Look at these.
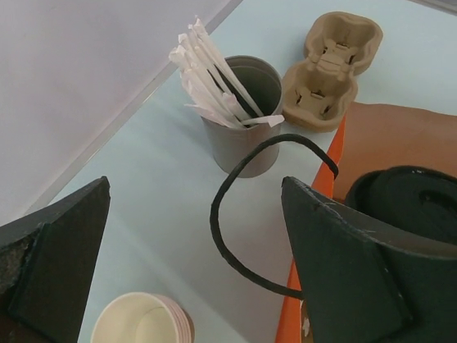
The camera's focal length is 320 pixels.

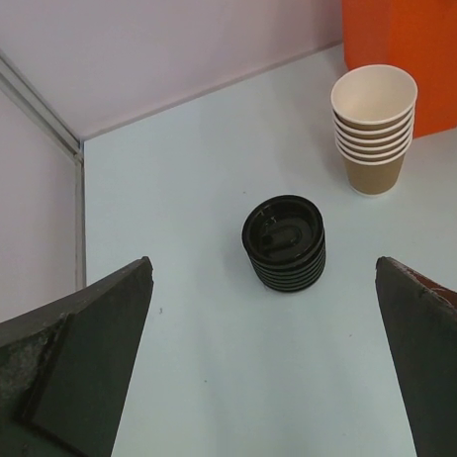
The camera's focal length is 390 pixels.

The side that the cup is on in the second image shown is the right.
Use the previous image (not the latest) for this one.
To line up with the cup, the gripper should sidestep left.
